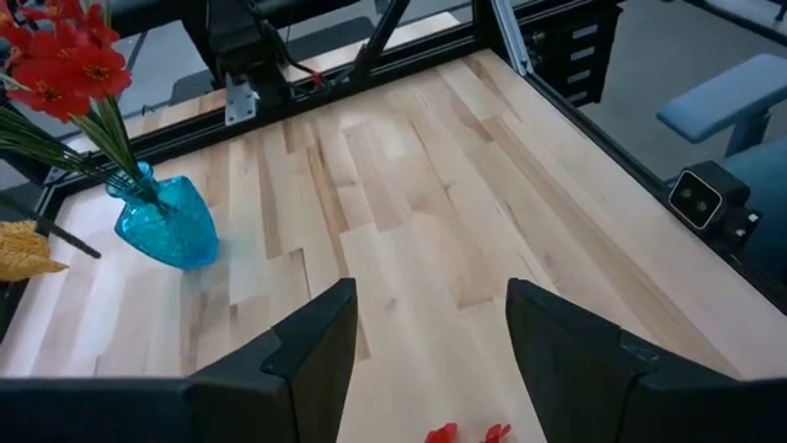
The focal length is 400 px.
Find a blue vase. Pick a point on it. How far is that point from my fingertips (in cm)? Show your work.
Where the fingertips would meet: pixel (434, 294), depth ≈ 11.0 cm
Blue vase: pixel (165, 227), depth ≈ 41.2 cm
Ahead = object depth − fingertip depth = 41.2 − 11.0 = 30.2 cm
Right of the fingertips ≈ -25.2 cm
Down from the fingertips ≈ -1.7 cm
Straight-line distance = √(ahead² + right² + down²) = √(30.2² + (-25.2)² + (-1.7)²) = 39.4 cm
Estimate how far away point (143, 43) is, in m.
3.36
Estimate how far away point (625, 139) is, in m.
1.71
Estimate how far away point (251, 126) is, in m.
0.64
